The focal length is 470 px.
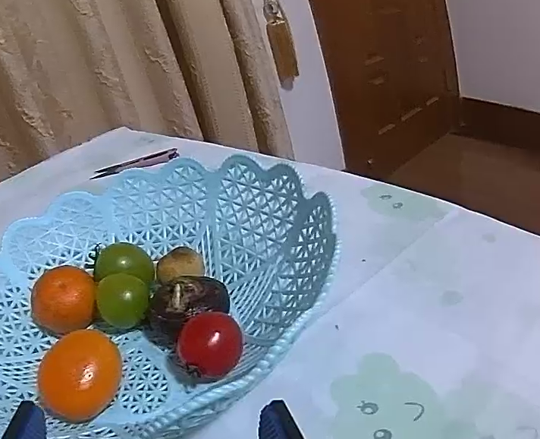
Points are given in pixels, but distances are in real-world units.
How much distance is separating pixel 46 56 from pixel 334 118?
3.440ft

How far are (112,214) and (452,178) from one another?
1960mm

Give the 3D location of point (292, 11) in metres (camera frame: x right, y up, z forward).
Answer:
(0.107, 0.677, 1.430)

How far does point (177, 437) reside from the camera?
0.572ft

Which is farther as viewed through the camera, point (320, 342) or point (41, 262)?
point (41, 262)

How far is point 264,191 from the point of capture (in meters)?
0.259

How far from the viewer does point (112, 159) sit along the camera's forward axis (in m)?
0.519

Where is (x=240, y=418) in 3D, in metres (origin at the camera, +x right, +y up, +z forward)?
(-0.010, -0.081, 0.180)

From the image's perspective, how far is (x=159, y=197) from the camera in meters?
0.296

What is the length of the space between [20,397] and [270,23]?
4.465 feet

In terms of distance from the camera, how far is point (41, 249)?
270 mm

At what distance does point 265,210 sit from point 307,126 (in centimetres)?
135.8

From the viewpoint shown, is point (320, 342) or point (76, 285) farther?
point (76, 285)

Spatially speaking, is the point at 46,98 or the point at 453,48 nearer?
the point at 46,98

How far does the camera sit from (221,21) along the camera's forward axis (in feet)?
3.499

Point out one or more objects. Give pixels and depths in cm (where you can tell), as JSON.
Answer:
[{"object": "red tomato", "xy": [208, 345], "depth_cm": 18.8}, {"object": "light blue lattice basket", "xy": [230, 207], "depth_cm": 27.6}, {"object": "pen", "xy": [135, 163]}]

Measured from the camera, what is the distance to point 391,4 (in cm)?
181.7

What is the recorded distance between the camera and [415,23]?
196.0 cm
